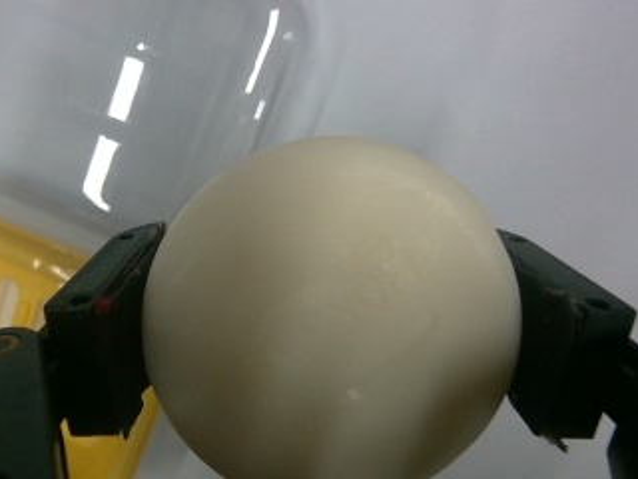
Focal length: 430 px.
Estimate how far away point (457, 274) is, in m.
0.071
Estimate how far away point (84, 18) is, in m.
0.141
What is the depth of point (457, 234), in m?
0.071
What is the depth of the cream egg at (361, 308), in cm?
7.6
